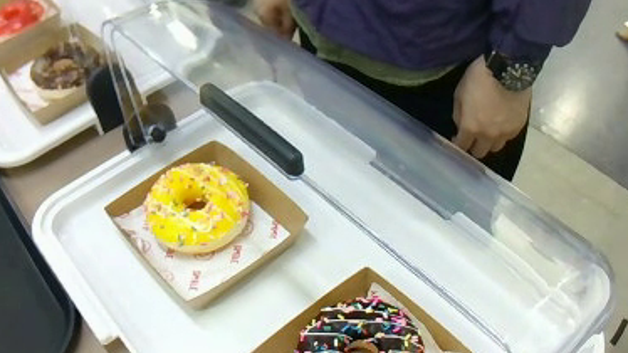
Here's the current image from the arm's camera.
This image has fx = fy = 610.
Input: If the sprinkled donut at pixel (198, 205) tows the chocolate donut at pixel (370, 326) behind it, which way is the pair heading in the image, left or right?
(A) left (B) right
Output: A
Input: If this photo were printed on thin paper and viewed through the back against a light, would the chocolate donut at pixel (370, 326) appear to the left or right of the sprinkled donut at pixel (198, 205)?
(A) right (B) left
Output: B
